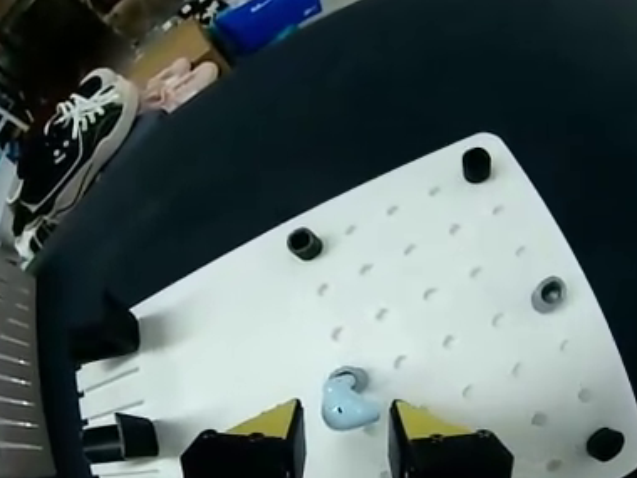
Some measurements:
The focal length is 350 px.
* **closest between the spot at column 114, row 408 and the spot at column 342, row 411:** the spot at column 342, row 411
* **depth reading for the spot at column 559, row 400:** 9 cm
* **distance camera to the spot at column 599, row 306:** 10 cm
